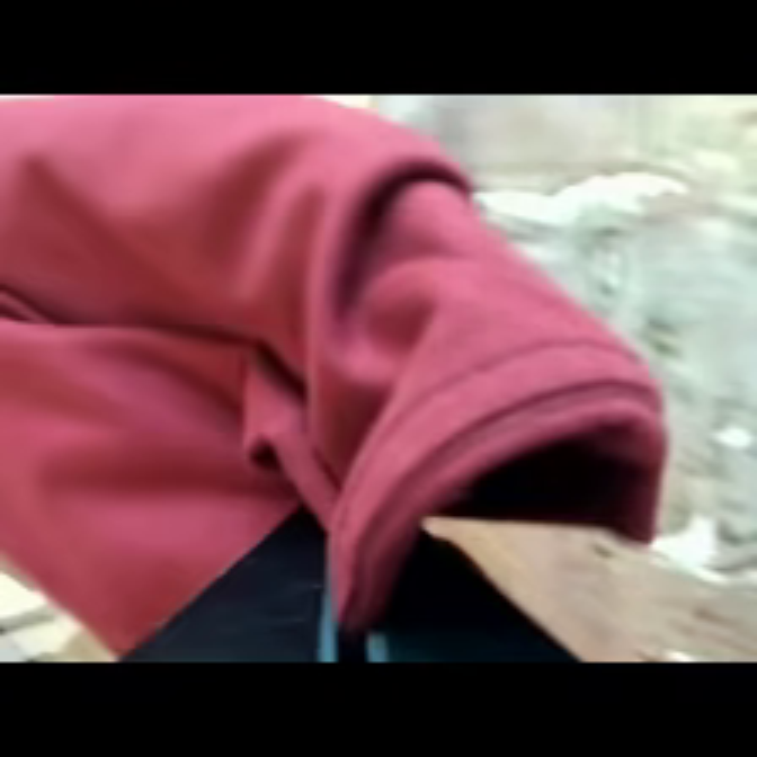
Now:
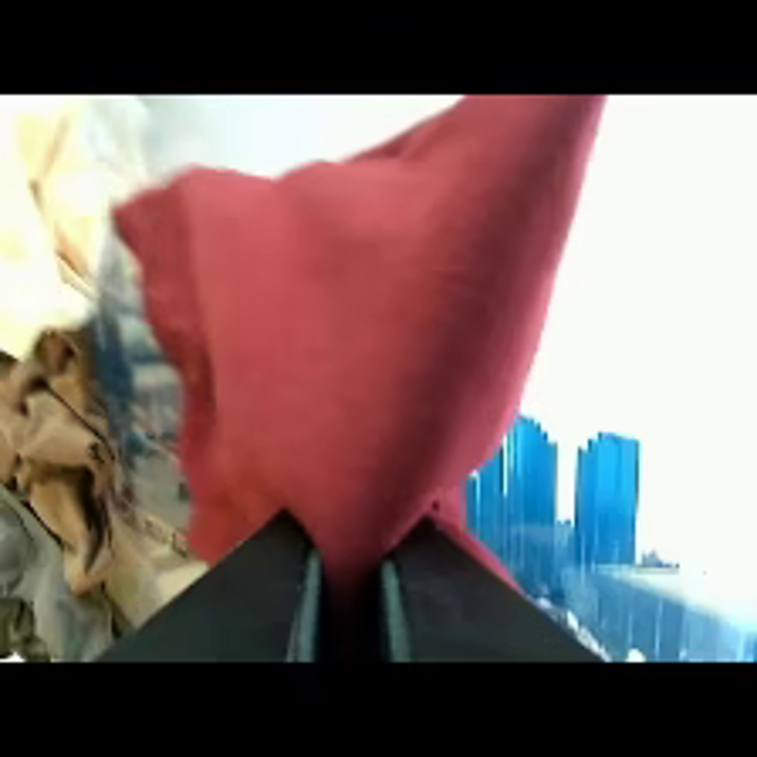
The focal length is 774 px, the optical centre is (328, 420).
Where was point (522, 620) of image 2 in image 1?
on the gripper
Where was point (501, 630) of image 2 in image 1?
on the gripper
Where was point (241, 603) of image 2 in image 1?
on the gripper
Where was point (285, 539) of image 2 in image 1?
on the gripper
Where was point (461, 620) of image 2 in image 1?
on the gripper
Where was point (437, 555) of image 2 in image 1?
on the gripper
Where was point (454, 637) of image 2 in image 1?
on the gripper
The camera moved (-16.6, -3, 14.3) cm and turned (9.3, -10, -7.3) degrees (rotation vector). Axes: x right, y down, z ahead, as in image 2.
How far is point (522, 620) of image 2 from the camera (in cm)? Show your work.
In image 1: it moves with the camera, so can't triangulate
Estimated depth ≈ 10.9 cm
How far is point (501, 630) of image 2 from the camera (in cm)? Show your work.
In image 1: it moves with the camera, so can't triangulate
Estimated depth ≈ 10.5 cm
